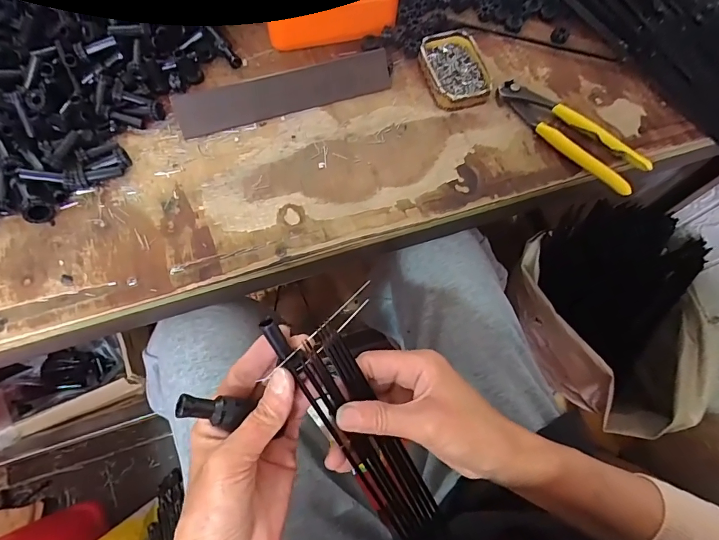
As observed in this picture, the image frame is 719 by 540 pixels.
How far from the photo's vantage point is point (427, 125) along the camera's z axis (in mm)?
428

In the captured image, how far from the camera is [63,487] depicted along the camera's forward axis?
916 millimetres

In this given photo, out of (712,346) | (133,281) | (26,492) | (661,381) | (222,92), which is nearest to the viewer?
(133,281)

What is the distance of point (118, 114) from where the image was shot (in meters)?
0.403

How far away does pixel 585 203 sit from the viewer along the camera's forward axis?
2.169ft

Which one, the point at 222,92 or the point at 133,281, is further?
the point at 222,92

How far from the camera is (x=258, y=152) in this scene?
40.9cm

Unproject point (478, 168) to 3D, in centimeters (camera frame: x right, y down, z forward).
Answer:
(11.8, -10.0, 40.7)

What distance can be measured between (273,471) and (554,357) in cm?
60.4

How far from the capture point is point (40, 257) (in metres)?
0.358

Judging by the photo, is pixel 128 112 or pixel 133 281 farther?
pixel 128 112

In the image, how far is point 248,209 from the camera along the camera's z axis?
38.5cm

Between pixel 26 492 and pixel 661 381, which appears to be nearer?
pixel 661 381

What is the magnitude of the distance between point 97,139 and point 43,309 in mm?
165

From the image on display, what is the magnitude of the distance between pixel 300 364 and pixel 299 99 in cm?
28.9

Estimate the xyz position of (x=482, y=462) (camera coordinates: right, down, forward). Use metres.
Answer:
(0.080, 0.124, 0.267)

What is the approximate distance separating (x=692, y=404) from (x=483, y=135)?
0.548 meters

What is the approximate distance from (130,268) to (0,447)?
701 mm

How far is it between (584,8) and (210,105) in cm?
42.4

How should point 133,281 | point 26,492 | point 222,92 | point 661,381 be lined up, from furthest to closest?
point 26,492
point 661,381
point 222,92
point 133,281

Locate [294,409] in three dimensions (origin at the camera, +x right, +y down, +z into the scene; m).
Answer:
(-0.045, 0.095, 0.283)

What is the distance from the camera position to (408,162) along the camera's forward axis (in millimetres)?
411

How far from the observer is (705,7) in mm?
427
